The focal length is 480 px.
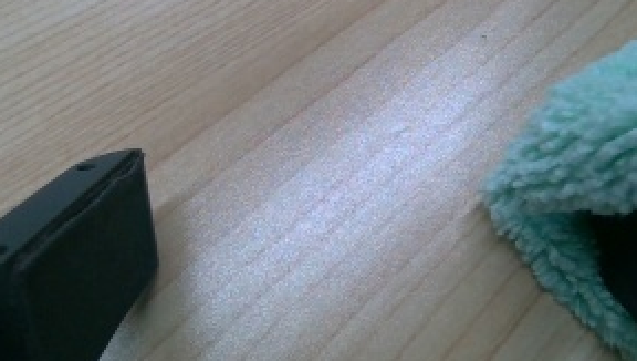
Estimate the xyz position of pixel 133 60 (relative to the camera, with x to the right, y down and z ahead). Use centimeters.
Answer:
(-4.5, -2.9, 11.9)

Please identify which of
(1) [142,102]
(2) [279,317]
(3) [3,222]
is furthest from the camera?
(1) [142,102]

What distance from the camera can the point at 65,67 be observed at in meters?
0.12

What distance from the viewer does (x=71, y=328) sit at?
0.07 m

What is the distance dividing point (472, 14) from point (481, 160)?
0.04m

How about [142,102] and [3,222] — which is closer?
[3,222]

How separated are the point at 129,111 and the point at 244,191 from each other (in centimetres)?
3.5

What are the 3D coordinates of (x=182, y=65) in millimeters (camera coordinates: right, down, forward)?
(-33, -28, 118)

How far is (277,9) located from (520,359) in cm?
9.9

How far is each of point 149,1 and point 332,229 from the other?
7.9cm

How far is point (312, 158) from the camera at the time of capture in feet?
0.35

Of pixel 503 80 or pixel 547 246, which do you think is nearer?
pixel 547 246

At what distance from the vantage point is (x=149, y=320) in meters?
0.09

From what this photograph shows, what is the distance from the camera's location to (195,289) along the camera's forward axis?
96 millimetres

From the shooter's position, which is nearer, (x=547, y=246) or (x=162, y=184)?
(x=547, y=246)

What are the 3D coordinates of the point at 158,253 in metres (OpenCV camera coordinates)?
(-0.033, 0.015, 0.099)

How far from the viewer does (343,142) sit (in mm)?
109

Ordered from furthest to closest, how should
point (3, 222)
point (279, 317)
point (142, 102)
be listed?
1. point (142, 102)
2. point (279, 317)
3. point (3, 222)

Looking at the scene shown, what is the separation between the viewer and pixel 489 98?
0.370ft

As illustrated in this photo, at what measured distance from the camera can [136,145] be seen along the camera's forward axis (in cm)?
11.0

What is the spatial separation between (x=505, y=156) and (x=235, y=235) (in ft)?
0.20

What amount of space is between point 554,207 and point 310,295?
0.157 feet

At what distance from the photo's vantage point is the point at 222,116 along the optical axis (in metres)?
0.11
